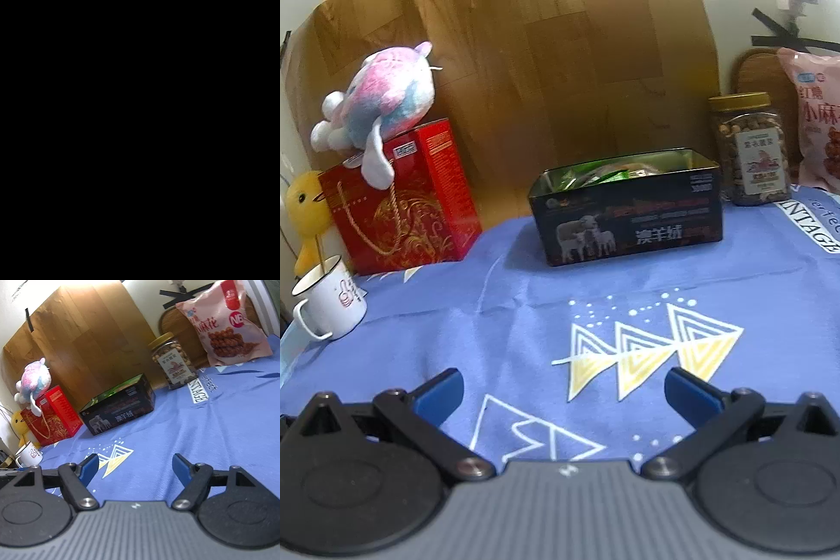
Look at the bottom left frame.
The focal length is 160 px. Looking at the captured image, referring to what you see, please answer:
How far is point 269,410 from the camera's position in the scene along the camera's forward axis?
0.594ft

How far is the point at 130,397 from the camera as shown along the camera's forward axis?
1.269 ft

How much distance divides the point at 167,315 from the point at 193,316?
95 mm

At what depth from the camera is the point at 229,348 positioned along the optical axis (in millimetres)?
337

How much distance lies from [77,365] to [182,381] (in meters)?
0.38

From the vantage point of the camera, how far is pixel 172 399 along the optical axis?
39.6 centimetres

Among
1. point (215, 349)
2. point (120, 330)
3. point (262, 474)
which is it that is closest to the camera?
point (262, 474)

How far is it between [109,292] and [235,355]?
433 millimetres

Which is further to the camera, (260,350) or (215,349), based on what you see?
(215,349)

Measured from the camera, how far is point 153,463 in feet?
0.77

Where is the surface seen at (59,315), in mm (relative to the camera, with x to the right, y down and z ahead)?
(-292, -381, 439)

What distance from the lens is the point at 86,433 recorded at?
485mm

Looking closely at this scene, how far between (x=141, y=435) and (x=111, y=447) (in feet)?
0.24

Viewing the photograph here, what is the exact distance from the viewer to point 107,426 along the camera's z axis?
435 millimetres

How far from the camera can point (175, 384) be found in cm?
44.5

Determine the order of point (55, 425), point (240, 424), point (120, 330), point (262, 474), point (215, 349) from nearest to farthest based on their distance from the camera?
point (262, 474) < point (240, 424) < point (215, 349) < point (120, 330) < point (55, 425)

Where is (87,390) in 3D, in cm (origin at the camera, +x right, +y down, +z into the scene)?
(-20.6, -11.3, 59.6)

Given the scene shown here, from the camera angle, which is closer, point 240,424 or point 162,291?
point 240,424

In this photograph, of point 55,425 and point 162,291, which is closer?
point 162,291

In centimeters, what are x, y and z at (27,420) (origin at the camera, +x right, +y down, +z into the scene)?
(-46.8, 0.2, 55.1)

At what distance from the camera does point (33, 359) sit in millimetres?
536

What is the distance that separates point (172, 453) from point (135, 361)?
0.39 meters

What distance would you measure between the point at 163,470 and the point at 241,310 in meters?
0.39
